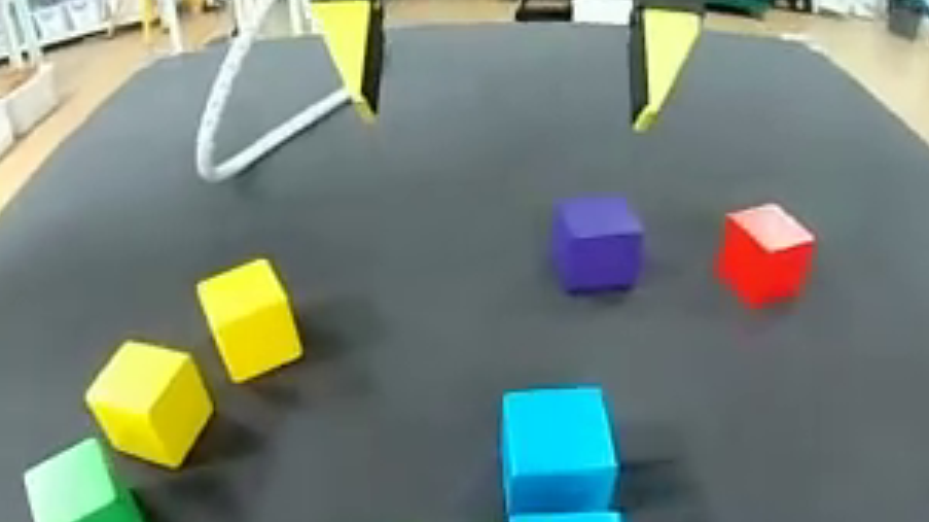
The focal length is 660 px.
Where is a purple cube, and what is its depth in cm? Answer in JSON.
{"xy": [600, 233], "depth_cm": 25.8}
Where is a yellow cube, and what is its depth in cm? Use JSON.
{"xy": [146, 396], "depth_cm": 19.4}
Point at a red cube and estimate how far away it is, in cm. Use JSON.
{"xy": [763, 242], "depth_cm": 25.3}
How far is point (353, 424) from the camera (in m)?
0.225
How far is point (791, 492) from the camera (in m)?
0.198
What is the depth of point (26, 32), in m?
3.259
